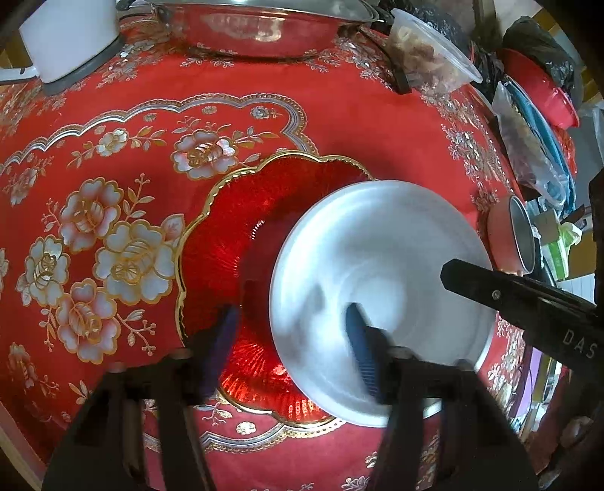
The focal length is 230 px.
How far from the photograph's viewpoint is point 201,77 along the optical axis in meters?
0.163

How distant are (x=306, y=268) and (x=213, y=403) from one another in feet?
0.336

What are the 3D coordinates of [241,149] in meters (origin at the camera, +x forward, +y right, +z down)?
(0.156, -0.035, -0.071)

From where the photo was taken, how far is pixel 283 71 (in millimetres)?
187

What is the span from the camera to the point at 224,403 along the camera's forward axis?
0.383 feet

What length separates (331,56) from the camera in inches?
8.45

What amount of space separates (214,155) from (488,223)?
0.310 meters

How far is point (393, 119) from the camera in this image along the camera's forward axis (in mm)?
208

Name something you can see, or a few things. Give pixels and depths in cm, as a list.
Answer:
- white plate (381, 295): 13.9 cm
- red plate (241, 234): 13.2 cm

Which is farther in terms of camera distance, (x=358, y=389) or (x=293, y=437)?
(x=293, y=437)

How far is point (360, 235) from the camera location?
0.427 ft

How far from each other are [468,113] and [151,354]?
56.2cm

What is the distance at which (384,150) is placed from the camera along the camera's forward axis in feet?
0.625

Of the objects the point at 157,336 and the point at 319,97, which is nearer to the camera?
the point at 157,336

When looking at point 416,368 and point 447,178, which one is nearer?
point 416,368

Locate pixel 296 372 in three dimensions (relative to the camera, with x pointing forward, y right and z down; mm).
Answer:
(95, 3, 56)

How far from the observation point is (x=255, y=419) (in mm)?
119

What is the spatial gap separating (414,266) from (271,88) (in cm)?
19.0
